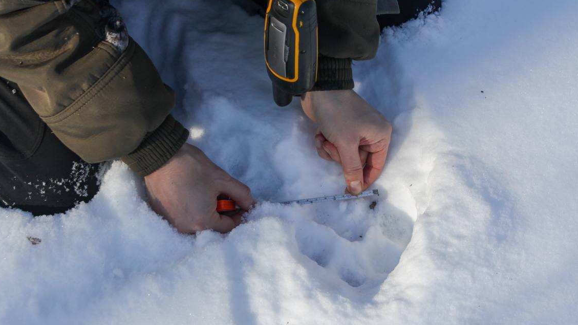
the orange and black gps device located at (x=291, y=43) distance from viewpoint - 70.8 cm
